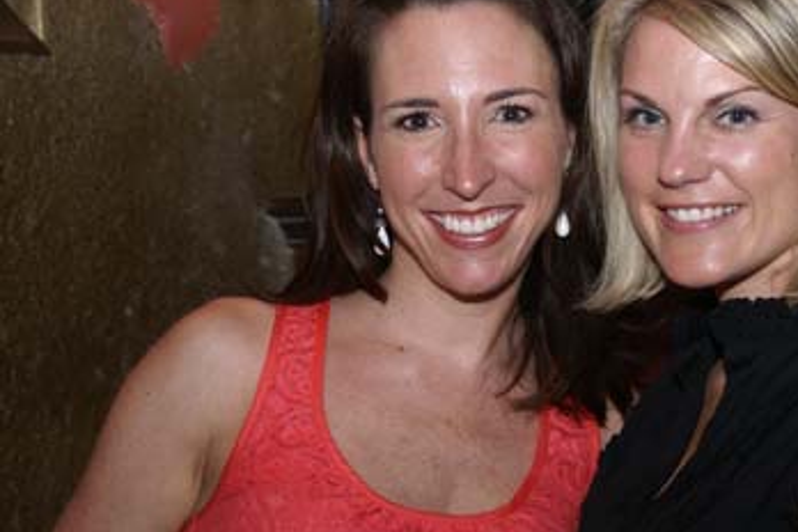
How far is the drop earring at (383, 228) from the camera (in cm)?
148.0
